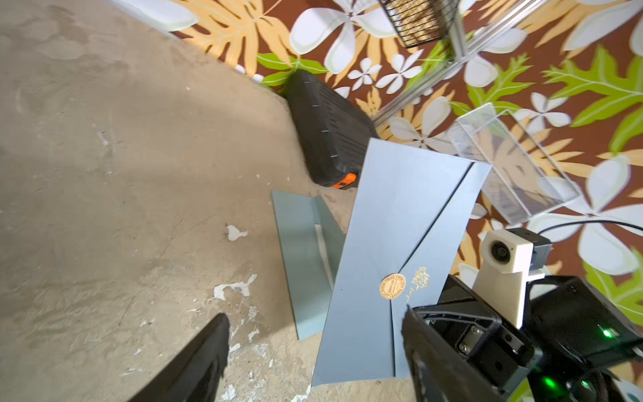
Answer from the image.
Prompt: Does the round gold seal appear to the right of the jaws?
Response: Yes.

Prompt: For the gripper to move toward the envelope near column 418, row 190, is the correct image-space direction up or down?
Response: up

Prompt: vertically in the picture, does the envelope go down or up to reach the round gold seal?
Response: down

Prompt: In which horizontal direction in the image must the envelope be moved to line up with the gripper?
Response: left

